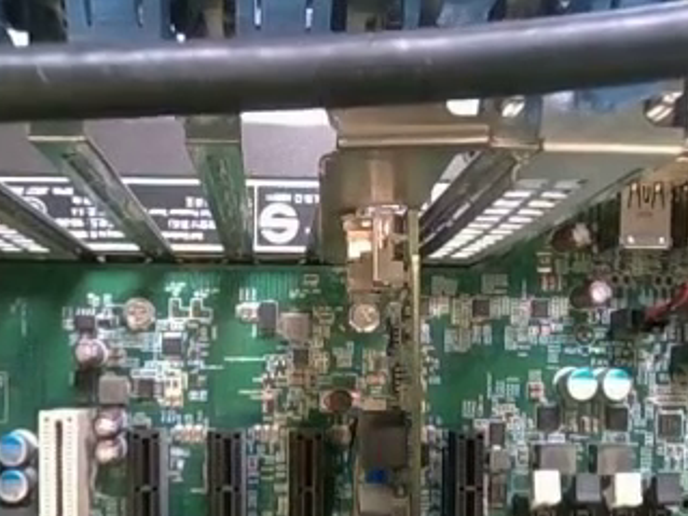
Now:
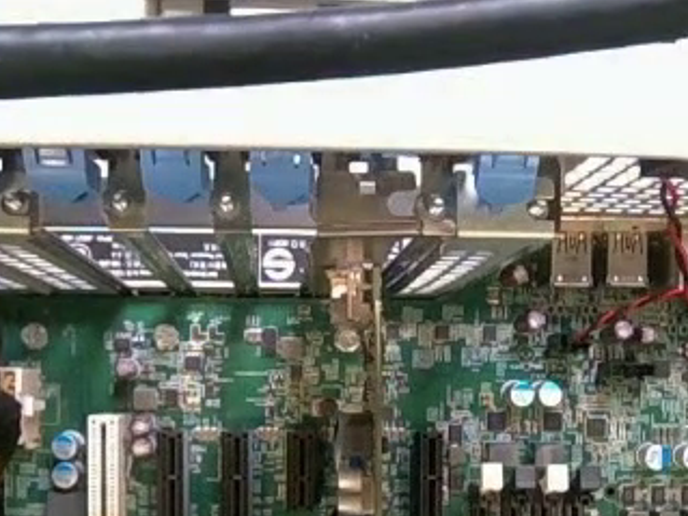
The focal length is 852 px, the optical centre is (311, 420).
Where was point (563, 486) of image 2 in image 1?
[636, 499]
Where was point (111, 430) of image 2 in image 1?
[68, 430]
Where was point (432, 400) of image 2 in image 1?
[469, 392]
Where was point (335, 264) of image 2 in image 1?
[354, 207]
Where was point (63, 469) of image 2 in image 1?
[10, 478]
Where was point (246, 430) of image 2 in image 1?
[239, 429]
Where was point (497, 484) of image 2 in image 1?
[552, 496]
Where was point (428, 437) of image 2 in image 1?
[465, 437]
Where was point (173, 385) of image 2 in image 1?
[148, 373]
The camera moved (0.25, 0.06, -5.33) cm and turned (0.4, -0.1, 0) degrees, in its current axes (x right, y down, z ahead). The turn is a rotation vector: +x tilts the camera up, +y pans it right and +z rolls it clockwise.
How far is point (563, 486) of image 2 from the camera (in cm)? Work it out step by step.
Same point in image 1: (636, 499)
Lens distortion: small
Without the rotation = (636, 499) rotated by (-0.4, 0.1, 0) degrees = (638, 505)
Disparity in x = 638 - 563 = 75 px
Pixels from centre = 638 - 311 = 327 px
Depth = (focal length · move right - pixels from centre · move ahead) / disparity = (852 · 0.25 - 327 · (-5.33)) / 75 = (213 - (-1742.91)) / 75 = 1955.91 / 75 = 26.1 cm
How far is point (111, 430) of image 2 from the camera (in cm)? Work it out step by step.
Same point in image 1: (68, 430)
Lens distortion: small
Without the rotation = (68, 430) rotated by (-0.4, 0.1, 0) degrees = (70, 436)
Disparity in x = 70 - 111 = -41 px
Pixels from centre = 70 - 311 = -241 px
Depth = (focal length · move right - pixels from centre · move ahead) / disparity = (852 · 0.25 - (-241) · (-5.33)) / (-41) = (213 - 1284.53) / (-41) = -1071.53 / (-41) = 26.1 cm
